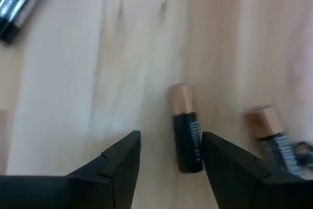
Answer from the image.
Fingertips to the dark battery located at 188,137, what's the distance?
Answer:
0.4 inches
